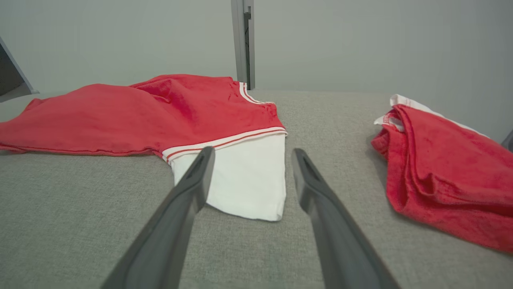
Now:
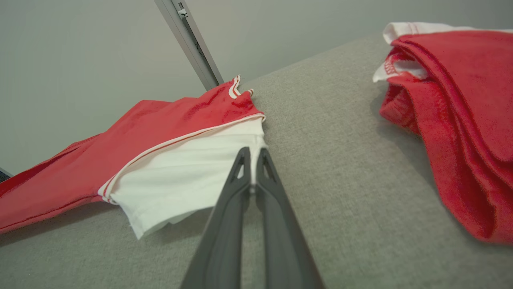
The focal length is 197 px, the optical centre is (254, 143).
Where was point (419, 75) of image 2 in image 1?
[399, 129]
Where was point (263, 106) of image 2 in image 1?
[295, 112]
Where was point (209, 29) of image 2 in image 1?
[262, 36]
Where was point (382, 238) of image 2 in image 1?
[350, 200]
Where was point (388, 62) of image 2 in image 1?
[386, 115]
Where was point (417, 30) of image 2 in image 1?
[409, 104]
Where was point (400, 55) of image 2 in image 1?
[394, 115]
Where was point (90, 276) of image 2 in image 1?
[158, 172]
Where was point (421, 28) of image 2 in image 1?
[412, 104]
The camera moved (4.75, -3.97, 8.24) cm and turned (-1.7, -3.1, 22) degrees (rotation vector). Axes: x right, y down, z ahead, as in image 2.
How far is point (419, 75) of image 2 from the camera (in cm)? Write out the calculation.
Same point in image 1: (399, 129)
Lens distortion: too large to triangulate
Estimated depth: about 12.3 cm
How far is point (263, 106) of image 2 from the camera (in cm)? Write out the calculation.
Same point in image 1: (295, 112)
Lens distortion: small
Without the rotation = (295, 112) rotated by (1.7, 3.1, -22) degrees = (290, 90)
Disparity in x = 290 - 263 = 27 px
Pixels from centre = 290 - 254 = 36 px
Depth = (focal length * move right - pixels from centre * move ahead) / disparity = (197 * 4.75 - 36 * 8.24) / 27 = (935.75 - 296.64) / 27 = 639.11 / 27 = 23.7 cm
